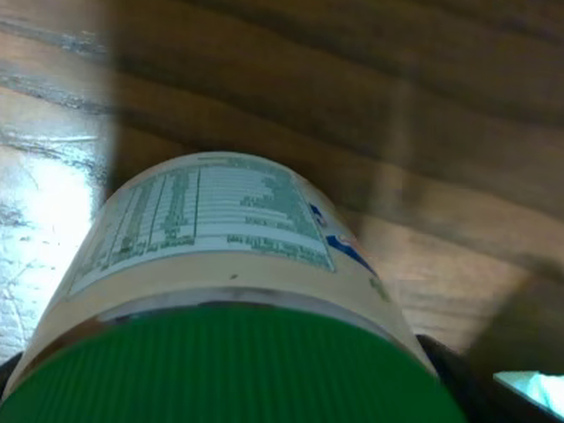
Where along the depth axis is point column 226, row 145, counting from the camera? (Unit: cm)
10.6 cm
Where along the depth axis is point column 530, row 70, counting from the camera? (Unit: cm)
11.0 cm
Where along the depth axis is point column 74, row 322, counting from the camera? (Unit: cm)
5.6 cm
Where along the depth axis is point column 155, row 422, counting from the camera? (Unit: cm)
4.3 cm
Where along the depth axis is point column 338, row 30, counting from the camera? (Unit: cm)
10.0 cm
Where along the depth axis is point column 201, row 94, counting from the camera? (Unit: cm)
10.1 cm
